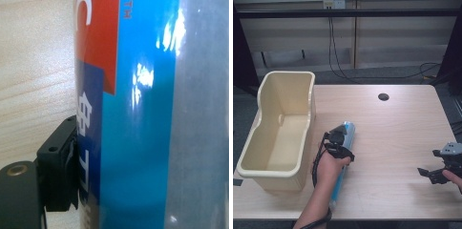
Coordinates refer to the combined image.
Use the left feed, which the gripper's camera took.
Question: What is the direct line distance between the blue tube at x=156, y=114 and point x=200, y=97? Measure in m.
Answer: 0.014m

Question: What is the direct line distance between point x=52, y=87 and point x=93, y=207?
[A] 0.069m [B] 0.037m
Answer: A

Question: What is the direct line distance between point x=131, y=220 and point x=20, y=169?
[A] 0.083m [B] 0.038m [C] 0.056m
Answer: B

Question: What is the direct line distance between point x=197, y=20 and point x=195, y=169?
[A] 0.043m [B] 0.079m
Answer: A

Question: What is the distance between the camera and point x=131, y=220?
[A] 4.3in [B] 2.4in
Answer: B

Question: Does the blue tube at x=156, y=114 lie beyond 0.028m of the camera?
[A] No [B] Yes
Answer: B

